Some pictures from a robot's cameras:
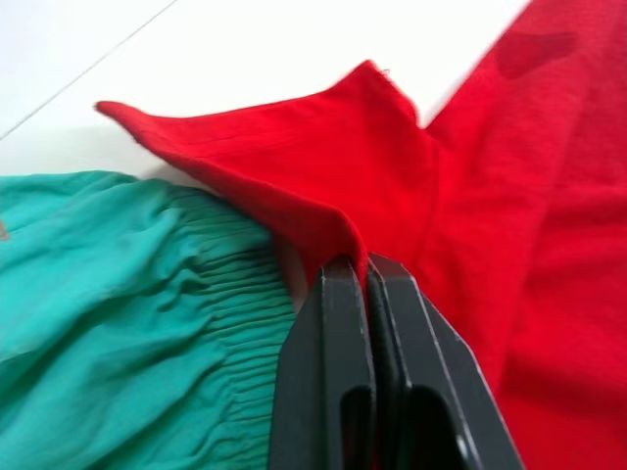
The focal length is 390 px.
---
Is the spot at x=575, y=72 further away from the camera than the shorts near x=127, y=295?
yes
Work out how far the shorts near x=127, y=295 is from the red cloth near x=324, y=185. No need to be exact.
That's roughly 0.07 m.
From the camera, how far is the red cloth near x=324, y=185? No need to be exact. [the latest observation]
About 0.13 m.
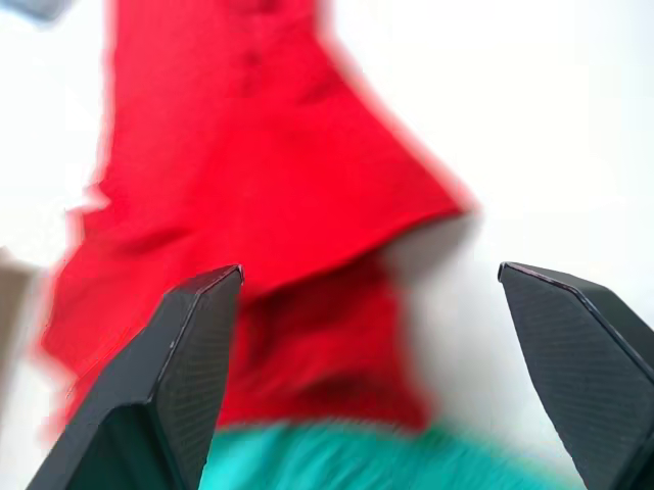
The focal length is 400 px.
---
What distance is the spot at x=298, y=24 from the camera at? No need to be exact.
Depth: 0.22 m.
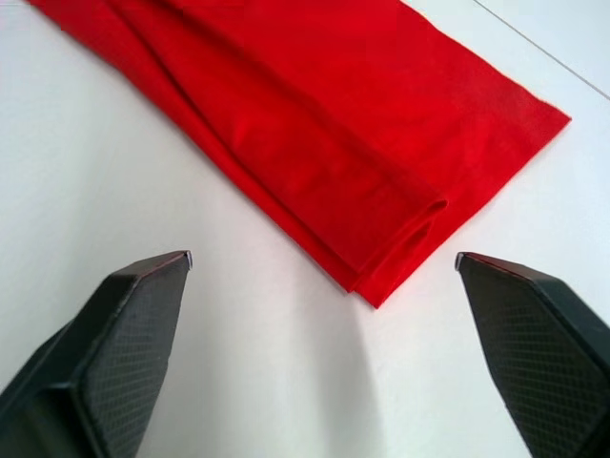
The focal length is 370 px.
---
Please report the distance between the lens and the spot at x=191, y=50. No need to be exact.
Estimated at 0.21 m.
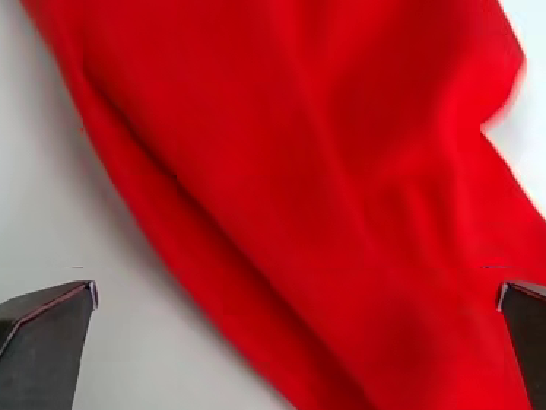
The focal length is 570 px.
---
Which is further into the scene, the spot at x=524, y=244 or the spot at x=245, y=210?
I'd go with the spot at x=524, y=244.
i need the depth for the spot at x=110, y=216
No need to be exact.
About 0.13 m from the camera.
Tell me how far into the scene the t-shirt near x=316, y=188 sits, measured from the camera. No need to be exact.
Estimated at 0.14 m.
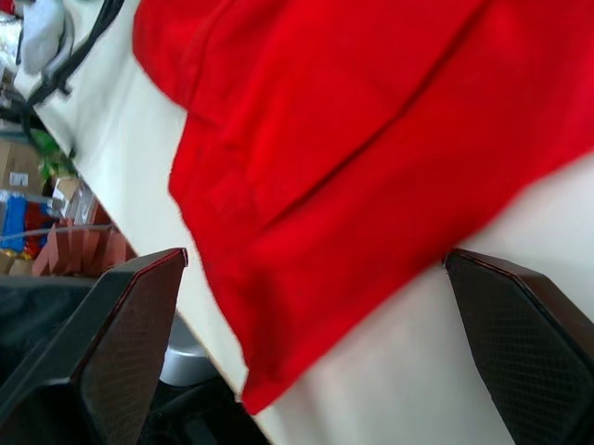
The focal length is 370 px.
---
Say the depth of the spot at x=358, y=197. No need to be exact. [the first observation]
About 0.13 m.
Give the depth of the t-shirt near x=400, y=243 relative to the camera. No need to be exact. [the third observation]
It's about 0.16 m away.
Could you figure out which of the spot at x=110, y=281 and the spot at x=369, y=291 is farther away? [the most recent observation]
The spot at x=369, y=291 is further away.
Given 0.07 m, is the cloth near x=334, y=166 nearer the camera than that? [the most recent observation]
no
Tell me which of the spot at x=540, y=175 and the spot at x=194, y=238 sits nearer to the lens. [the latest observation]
Closer: the spot at x=540, y=175
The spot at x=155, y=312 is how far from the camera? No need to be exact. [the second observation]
Around 0.07 m.
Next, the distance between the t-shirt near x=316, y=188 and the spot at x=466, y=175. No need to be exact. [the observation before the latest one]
~0.05 m
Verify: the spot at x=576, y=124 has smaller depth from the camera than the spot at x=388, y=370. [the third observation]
no
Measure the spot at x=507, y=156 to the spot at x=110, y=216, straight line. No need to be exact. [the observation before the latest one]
About 0.12 m.
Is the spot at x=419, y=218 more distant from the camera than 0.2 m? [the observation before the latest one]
no
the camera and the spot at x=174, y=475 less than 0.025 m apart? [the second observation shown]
no
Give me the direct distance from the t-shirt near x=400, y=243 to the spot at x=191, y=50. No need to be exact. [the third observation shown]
Straight line: 0.15 m.
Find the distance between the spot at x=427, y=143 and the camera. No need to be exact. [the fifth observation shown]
0.09 m, roughly.
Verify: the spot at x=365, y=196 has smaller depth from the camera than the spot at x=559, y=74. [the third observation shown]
yes
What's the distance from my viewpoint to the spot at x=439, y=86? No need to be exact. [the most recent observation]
It's 0.10 m away.
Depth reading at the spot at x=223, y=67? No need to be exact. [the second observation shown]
I'd estimate 0.22 m.
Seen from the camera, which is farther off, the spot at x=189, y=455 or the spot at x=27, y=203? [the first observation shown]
The spot at x=27, y=203 is farther.
